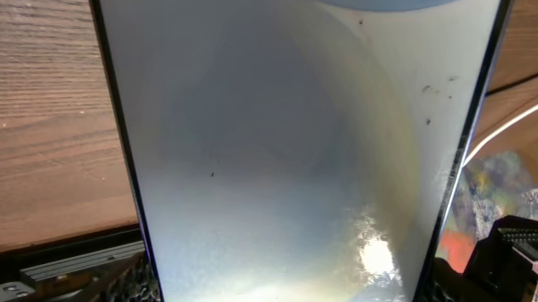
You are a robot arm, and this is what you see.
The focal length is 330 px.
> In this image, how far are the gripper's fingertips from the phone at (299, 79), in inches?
My estimate: 2.3 in.
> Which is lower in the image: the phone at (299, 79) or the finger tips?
The finger tips are lower in the image.
